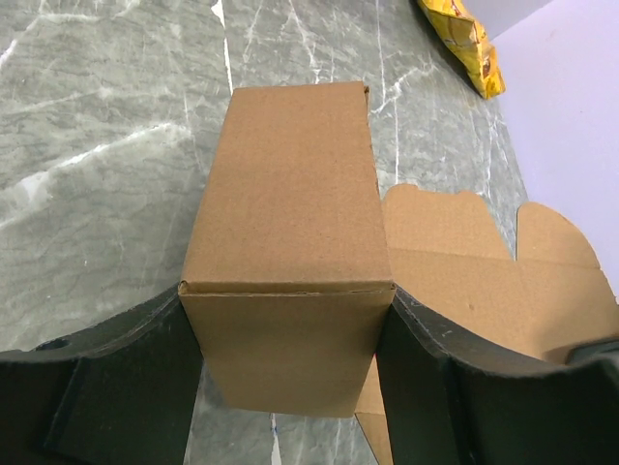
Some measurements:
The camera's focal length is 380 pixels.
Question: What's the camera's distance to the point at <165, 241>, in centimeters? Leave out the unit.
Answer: 20.1

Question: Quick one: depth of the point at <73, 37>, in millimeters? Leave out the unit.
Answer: 198

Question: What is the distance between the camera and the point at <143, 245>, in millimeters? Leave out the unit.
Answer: 192

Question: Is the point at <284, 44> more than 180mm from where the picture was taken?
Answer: Yes

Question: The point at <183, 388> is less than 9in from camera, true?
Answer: Yes

